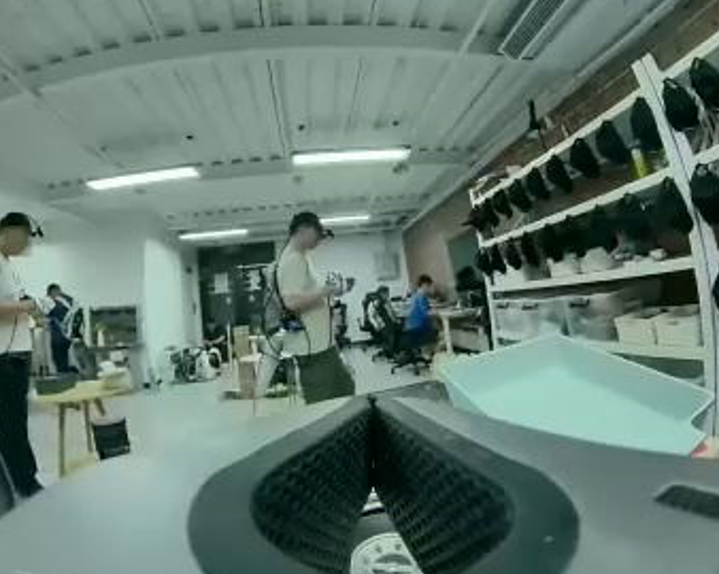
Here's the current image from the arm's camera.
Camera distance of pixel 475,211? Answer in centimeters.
about 292.9 cm
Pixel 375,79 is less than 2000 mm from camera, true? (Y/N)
N
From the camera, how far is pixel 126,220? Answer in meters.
about 4.013 m
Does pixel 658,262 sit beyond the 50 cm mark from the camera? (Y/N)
Y
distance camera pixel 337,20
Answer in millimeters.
about 1744 mm
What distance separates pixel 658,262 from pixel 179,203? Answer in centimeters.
about 545.2 cm
